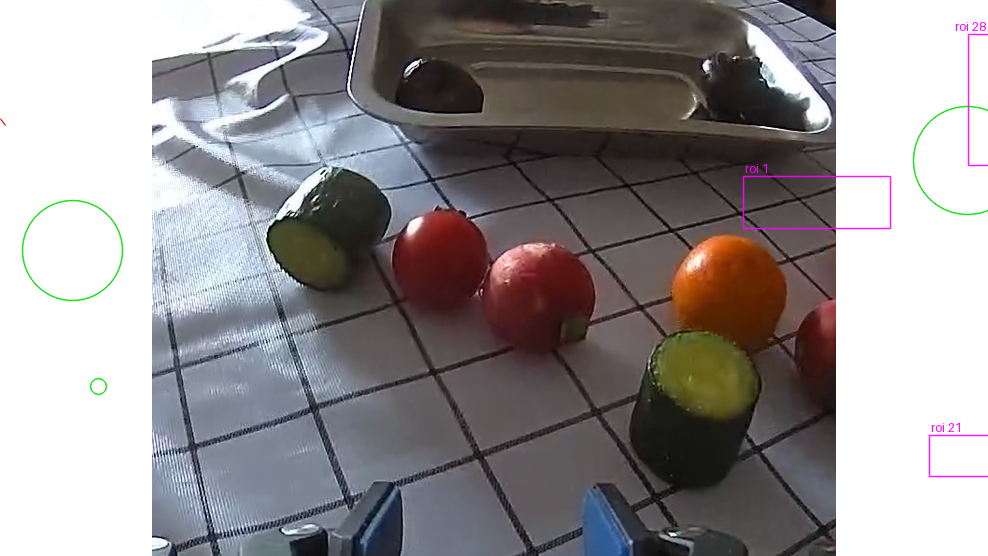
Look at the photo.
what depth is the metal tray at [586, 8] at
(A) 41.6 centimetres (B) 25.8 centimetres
A

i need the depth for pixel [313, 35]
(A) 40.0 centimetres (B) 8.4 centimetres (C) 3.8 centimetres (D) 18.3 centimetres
A

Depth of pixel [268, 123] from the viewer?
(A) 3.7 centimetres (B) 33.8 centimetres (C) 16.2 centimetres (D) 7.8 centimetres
B

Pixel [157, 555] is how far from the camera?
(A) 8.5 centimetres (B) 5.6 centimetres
A

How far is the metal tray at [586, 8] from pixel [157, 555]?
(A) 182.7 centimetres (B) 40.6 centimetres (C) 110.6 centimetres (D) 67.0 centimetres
B

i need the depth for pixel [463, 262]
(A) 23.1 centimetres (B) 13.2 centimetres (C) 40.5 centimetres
A

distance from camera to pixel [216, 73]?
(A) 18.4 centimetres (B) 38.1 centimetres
B

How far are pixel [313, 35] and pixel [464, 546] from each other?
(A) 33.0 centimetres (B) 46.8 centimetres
A

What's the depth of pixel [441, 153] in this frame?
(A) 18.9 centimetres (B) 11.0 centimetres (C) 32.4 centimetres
C

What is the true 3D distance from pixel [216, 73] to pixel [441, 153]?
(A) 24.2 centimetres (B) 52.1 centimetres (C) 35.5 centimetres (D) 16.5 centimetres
D

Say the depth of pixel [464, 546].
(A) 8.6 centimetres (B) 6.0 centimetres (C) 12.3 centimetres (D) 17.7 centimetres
D

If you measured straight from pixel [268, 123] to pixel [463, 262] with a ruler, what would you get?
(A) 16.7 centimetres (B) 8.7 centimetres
A

